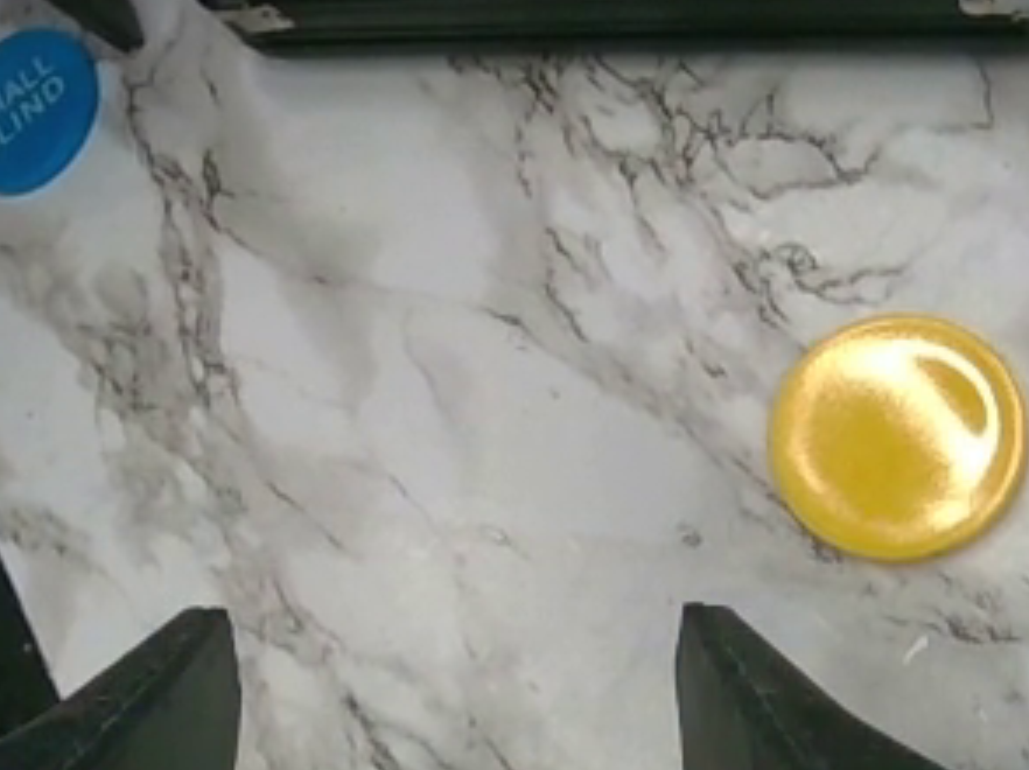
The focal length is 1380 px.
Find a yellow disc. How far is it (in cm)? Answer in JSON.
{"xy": [901, 418], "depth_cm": 27.1}
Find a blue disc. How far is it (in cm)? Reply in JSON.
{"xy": [22, 117], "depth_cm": 39.1}
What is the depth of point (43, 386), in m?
0.365
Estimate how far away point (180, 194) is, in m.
0.363
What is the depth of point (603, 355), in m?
0.305
